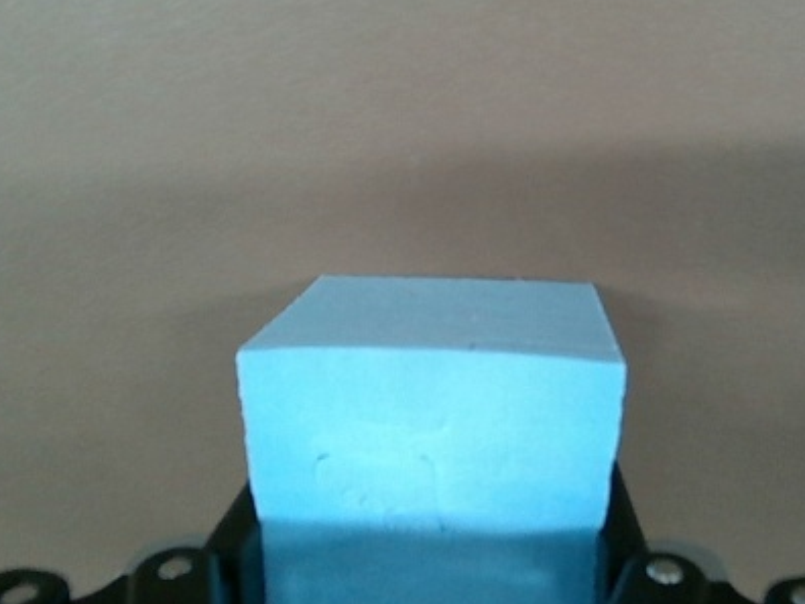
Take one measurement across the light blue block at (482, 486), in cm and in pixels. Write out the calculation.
True span ≈ 5.7 cm
Endpoints: (253, 486), (608, 486)
Span in pixels = 608 - 253 = 355 px
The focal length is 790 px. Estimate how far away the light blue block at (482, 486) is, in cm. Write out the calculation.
Distance = focal length * true span / span in pixels = 790 * 5.7 / 355 = 12.7 cm
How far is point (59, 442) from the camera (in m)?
0.187
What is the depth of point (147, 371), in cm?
18.3
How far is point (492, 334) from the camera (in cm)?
13.4
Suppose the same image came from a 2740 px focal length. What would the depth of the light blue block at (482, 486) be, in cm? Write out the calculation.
Distance = focal length * true span / span in pixels = 2740 * 5.7 / 355 = 44.0 cm
